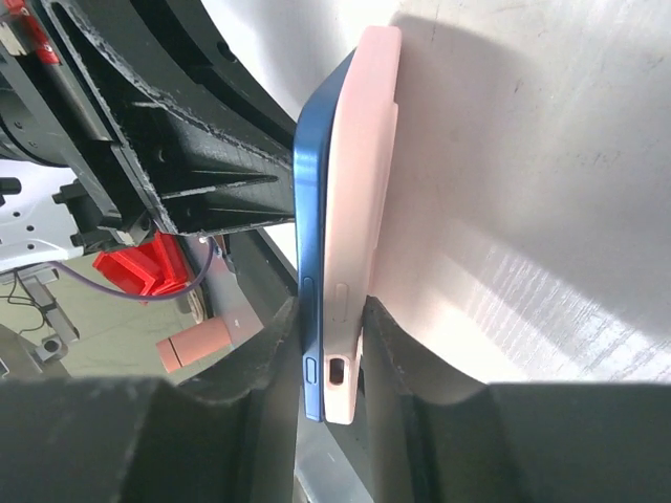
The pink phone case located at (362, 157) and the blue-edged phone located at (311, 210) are 0.021 m apart.
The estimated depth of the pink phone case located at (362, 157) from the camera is 0.099 m.
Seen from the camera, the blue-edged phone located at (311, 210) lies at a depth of 0.111 m.
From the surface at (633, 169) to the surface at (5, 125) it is 0.217 m.
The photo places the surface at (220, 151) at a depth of 0.158 m.
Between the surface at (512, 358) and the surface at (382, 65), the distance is 0.109 m.
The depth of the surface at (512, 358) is 0.148 m.
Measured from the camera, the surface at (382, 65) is 0.107 m away.
